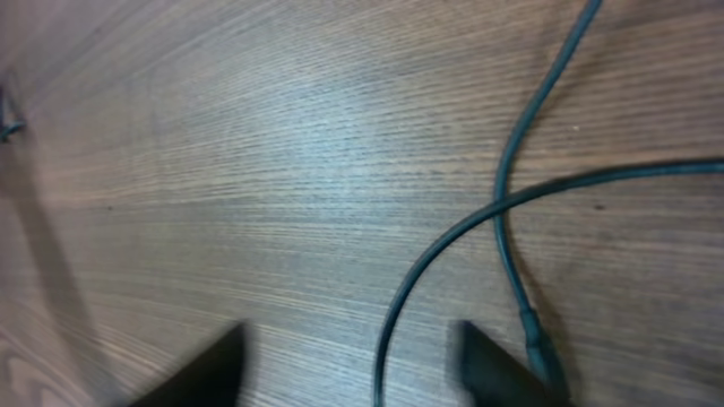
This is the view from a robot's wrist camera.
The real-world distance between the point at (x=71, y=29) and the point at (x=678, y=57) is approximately 45.6cm.
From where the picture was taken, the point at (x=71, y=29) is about 34.7cm away.
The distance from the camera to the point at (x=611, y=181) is 12.5cm.
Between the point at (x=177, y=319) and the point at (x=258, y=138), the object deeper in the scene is the point at (x=177, y=319).
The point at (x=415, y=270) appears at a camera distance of 16.8cm.
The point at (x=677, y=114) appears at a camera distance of 11.5cm.
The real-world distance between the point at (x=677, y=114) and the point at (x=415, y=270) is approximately 10.9cm.
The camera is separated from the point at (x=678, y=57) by 11.4cm.
